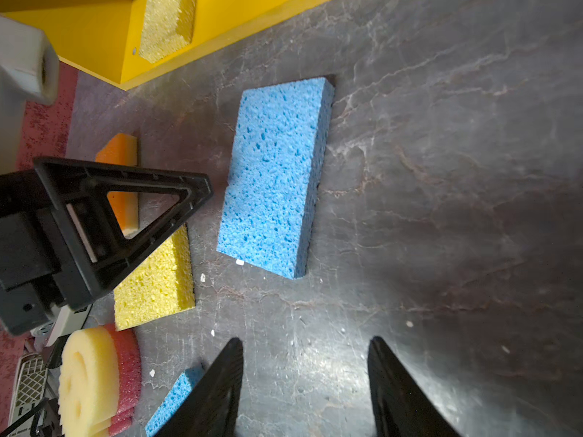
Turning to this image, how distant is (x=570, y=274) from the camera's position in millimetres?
93

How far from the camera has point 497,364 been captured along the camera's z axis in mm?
104

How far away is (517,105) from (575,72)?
0.068 feet

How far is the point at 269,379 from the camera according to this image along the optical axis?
171 mm

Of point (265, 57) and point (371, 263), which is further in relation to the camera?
point (265, 57)

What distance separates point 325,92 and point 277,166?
0.054m

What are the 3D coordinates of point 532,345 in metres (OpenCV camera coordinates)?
(0.100, 0.049, 0.098)

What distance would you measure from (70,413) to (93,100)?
431mm

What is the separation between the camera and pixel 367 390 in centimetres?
13.4

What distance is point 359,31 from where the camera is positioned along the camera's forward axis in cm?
15.5

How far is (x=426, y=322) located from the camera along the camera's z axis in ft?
0.396

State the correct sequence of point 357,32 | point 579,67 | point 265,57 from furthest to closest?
point 265,57 > point 357,32 > point 579,67

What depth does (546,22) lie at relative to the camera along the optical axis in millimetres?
103

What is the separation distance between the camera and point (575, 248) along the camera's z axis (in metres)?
0.093

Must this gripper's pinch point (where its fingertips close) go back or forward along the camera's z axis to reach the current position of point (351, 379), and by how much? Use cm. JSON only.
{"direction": "forward", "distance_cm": 4.3}

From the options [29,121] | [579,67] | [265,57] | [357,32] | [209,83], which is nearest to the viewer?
[579,67]

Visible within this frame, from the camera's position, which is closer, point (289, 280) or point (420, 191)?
point (420, 191)

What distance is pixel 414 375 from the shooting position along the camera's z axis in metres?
0.122

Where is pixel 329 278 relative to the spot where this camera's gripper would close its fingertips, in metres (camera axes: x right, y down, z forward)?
(0.019, -0.014, 0.057)

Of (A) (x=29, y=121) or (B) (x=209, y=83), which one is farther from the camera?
(A) (x=29, y=121)

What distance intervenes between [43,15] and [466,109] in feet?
1.398

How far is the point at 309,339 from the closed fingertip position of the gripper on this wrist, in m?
0.065

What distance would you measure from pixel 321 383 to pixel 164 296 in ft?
0.505

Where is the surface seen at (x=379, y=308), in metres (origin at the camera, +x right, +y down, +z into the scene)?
(0.049, 0.046, 0.134)

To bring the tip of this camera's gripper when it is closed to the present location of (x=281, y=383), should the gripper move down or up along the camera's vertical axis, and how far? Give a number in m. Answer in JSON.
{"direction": "down", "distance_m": 0.054}

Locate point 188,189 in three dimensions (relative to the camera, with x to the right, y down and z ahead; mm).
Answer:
(-69, -18, 168)

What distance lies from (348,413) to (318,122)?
16.1cm
